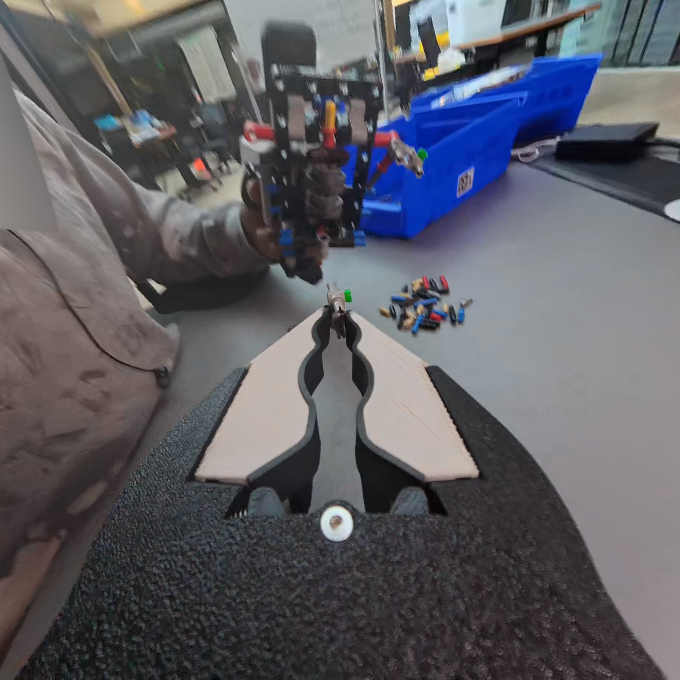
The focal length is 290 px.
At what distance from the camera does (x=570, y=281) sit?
0.884ft

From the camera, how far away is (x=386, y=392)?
86 millimetres

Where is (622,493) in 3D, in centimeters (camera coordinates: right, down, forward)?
(14.9, 8.1, 15.1)

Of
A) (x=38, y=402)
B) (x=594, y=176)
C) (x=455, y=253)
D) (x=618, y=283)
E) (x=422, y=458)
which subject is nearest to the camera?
(x=422, y=458)

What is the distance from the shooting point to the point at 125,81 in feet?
14.266

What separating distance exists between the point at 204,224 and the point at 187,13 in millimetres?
6602

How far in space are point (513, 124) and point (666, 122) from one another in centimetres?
306.8

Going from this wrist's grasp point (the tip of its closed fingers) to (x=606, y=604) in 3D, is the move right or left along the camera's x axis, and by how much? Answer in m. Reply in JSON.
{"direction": "right", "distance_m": 0.042}

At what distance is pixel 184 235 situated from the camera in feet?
1.246

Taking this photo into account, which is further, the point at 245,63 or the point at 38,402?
the point at 245,63

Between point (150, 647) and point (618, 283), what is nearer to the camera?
point (150, 647)

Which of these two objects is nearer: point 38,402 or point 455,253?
point 38,402

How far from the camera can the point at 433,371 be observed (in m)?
0.094

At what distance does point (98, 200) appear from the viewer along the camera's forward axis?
1.115 feet

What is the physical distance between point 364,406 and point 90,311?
0.289m

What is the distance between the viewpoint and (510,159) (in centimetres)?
52.4

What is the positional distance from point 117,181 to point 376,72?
339.5 centimetres

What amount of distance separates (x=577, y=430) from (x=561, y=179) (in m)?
0.418

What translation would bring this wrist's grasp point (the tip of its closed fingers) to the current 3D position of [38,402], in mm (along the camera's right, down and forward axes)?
(-213, 59, 49)

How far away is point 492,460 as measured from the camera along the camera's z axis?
0.067m

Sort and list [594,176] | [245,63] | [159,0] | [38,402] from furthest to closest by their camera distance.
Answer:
[159,0] > [245,63] > [594,176] > [38,402]

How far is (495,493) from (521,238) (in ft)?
1.200

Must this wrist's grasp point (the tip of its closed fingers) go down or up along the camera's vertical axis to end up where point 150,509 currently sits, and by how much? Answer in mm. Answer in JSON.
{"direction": "down", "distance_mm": 48}

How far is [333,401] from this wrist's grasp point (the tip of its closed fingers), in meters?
0.107

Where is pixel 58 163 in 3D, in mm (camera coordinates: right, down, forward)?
(-286, -180, 291)

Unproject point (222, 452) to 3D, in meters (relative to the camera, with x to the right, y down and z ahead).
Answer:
(-0.028, 0.027, 0.068)

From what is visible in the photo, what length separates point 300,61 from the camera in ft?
0.795
